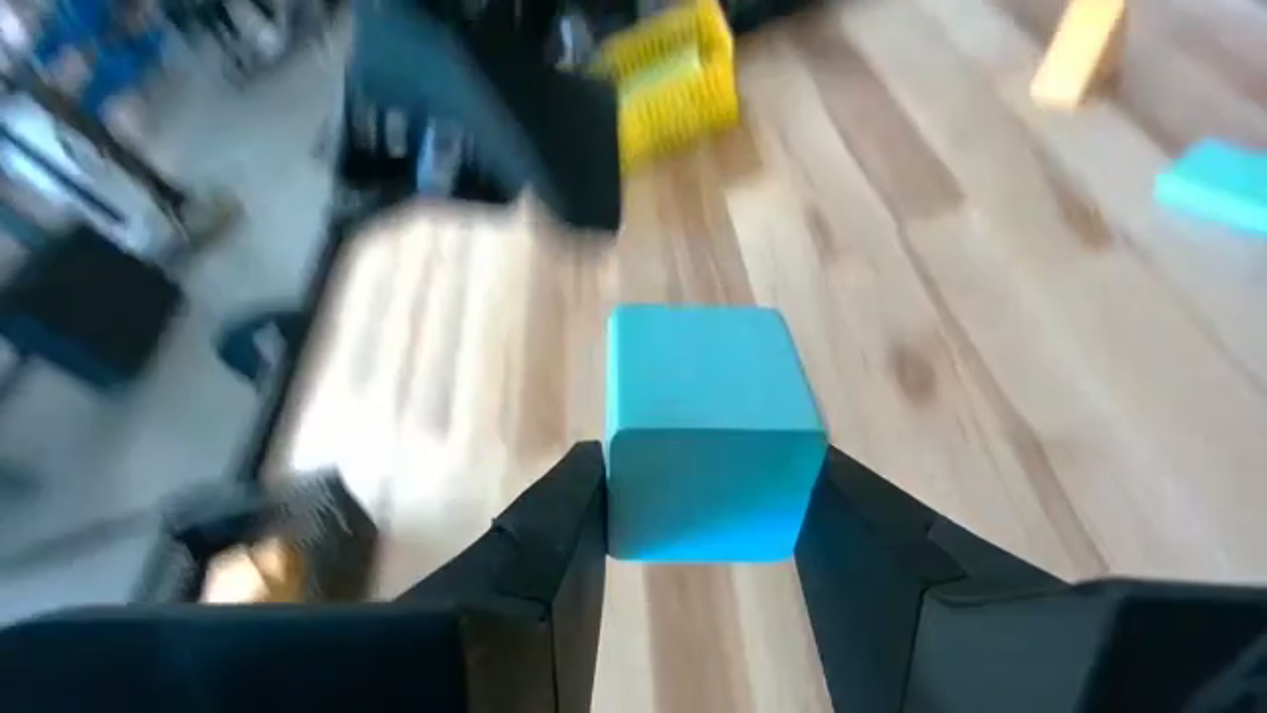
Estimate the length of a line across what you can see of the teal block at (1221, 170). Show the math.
Real size ≈ 3.5 cm
Edges: (1208, 218), (1229, 145)
Apparent size = √((1229 − 1208)² + (218 − 145)²) = 76 px
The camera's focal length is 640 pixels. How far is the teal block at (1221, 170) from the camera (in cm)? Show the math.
Distance = focal length × real size / apparent size = 640 × 3.5 / 76 = 29.5 cm
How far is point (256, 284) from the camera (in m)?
3.30
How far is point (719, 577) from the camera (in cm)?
29.9
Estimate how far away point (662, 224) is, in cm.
47.8
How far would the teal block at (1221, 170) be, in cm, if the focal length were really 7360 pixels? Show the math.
Distance = focal length × real size / apparent size = 7360 × 3.5 / 76 = 338.9 cm
